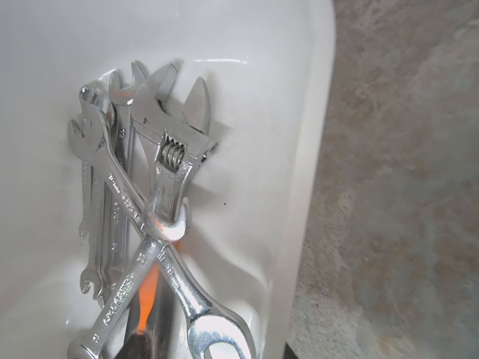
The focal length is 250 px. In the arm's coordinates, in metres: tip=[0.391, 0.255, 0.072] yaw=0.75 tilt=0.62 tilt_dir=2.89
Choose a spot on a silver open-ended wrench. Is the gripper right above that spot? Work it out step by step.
Silver open-ended wrench: pixel (216, 324)
Spot straight below the gripper: (234, 304)
Error right in the image ≈ -0.009 m
Error up in the image ≈ -0.010 m
Image right, in the arm's axes = (cos(yaw), sin(yaw)) = (cos(0.75), sin(0.75)) = (0.732, 0.682)
Image up, in the arm's axes = (-sin(yaw), cos(yaw)) = (-0.682, 0.732)
Move = error right × image right + error up × image up = -0.009 × (0.732, 0.682) + (-0.010) × (-0.682, 0.732) = (0.000, -0.013) m
New position = tip + move = (0.391, 0.255) + (0.000, -0.013) = (0.391, 0.242) m
Length of the move = √(0.000² + (-0.013)²) = 0.013 m
Lined up (within 0.02 m)? 0.013 < 0.02, so yes
